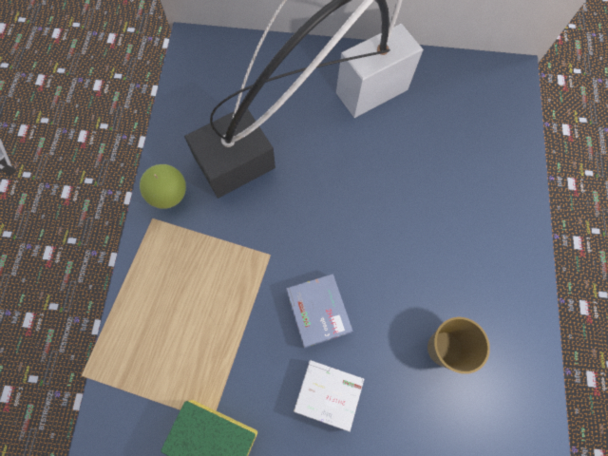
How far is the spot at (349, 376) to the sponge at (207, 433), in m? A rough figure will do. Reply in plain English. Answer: 0.21 m or so.
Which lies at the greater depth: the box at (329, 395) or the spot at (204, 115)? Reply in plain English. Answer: The spot at (204, 115), I'd say.
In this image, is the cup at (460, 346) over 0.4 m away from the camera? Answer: yes
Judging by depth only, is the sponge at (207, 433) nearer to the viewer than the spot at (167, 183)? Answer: yes
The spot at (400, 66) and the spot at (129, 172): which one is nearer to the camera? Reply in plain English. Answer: The spot at (400, 66), it seems.
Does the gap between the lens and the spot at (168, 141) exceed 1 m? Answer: no
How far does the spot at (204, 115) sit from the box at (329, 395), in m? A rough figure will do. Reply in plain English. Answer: About 0.52 m apart.
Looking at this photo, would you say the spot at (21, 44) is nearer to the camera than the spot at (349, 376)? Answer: no
